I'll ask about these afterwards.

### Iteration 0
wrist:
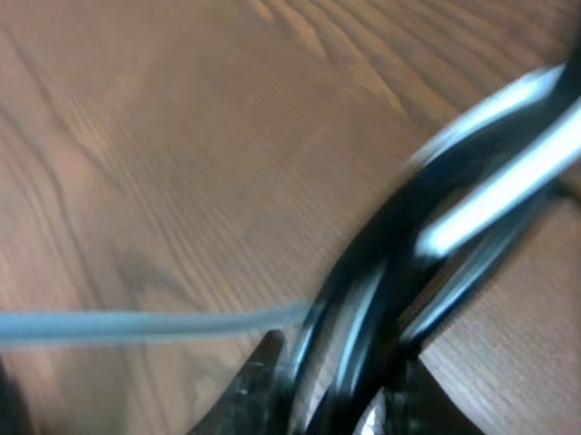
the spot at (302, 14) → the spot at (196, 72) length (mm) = 100

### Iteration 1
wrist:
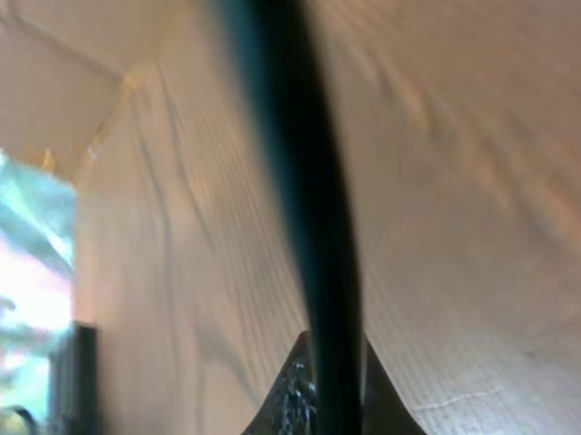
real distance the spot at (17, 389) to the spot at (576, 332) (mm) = 1264
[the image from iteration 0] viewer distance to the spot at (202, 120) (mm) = 346

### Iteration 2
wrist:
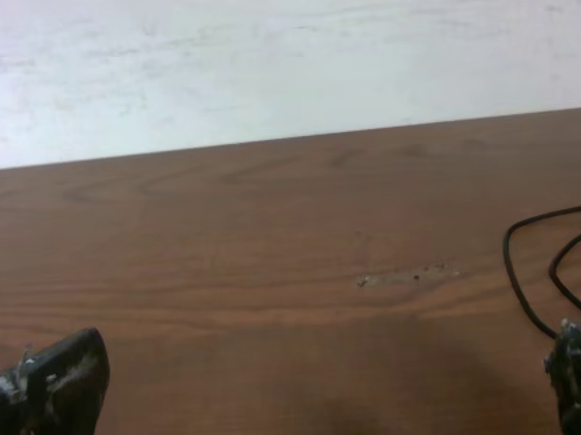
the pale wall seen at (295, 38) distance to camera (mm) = 540
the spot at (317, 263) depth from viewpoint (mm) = 378
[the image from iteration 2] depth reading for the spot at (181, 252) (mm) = 424

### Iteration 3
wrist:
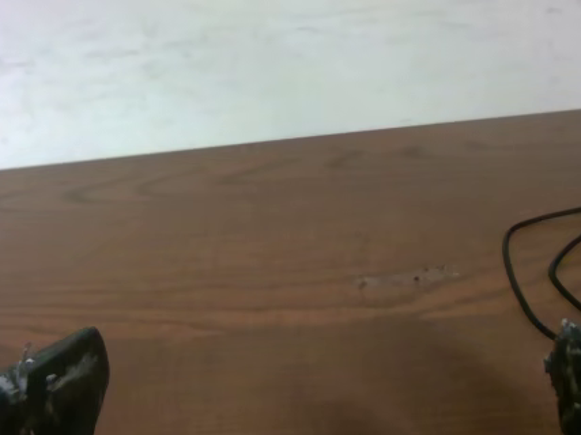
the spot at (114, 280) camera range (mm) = 404
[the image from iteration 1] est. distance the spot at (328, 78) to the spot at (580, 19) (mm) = 170
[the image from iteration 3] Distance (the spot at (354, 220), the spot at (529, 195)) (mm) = 173
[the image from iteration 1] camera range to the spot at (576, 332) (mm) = 158
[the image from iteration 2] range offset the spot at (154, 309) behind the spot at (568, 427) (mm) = 277
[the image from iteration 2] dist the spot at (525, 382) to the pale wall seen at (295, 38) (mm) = 448
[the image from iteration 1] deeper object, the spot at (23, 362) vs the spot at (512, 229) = spot at (23, 362)
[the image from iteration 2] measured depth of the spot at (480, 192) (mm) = 428
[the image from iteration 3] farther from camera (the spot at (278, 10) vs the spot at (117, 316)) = spot at (278, 10)
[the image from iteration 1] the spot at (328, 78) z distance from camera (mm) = 327
